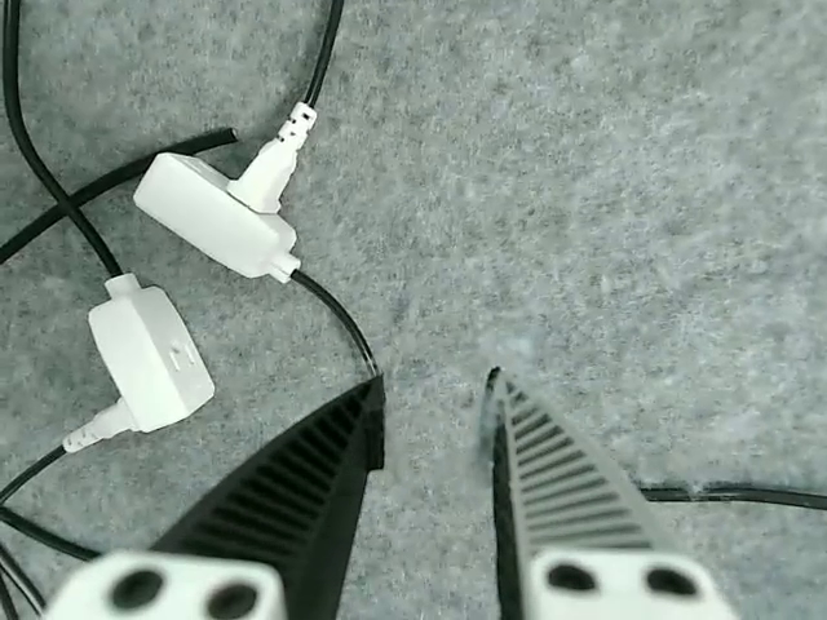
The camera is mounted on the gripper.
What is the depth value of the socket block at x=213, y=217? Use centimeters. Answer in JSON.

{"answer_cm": 19}

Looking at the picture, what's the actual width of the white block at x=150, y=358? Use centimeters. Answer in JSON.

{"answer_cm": 3}

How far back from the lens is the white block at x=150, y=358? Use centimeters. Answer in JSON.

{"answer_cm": 20}

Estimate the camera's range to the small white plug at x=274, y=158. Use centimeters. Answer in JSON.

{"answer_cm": 19}

